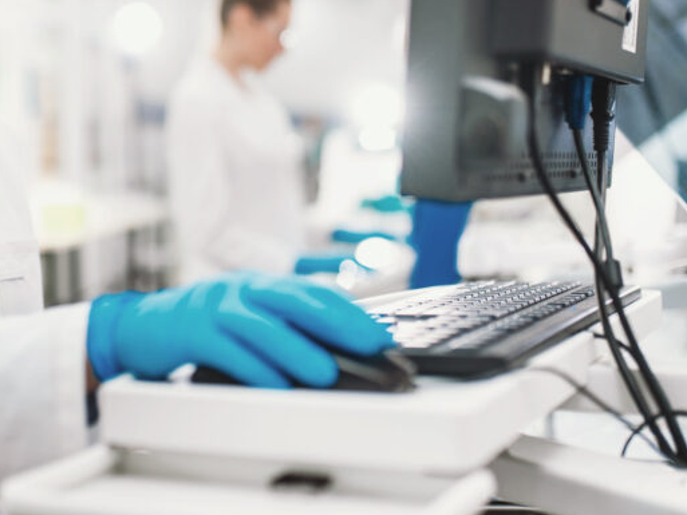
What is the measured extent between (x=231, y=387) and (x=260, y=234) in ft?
8.92

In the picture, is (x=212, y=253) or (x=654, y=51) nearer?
(x=654, y=51)

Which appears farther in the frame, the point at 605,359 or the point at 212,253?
the point at 212,253

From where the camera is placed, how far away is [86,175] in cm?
730

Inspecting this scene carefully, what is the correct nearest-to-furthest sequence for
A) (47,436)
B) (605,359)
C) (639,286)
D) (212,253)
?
(47,436) → (605,359) → (639,286) → (212,253)

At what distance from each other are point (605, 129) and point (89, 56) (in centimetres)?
715

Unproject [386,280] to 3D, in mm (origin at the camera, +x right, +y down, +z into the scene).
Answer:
(129, 68, 2926)

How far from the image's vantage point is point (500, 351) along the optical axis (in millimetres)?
585

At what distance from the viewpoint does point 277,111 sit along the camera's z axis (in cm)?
354

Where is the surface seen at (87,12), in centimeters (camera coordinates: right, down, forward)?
(-205, -197, 716)

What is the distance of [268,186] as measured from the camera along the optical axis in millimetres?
3281

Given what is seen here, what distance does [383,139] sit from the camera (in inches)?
212

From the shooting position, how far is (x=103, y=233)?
540cm

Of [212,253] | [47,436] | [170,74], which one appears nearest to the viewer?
[47,436]

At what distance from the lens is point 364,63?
12012mm

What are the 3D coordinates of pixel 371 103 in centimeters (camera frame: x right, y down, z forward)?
(17, -95, 566)

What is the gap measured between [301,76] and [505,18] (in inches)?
461

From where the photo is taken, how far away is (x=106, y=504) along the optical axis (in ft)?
1.56

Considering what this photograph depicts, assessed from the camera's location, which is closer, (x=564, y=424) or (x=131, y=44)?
(x=564, y=424)

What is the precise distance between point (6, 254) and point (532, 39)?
2.36ft

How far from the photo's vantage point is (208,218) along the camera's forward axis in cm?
307

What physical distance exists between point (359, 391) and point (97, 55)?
25.0 ft

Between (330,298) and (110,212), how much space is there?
6.00 metres
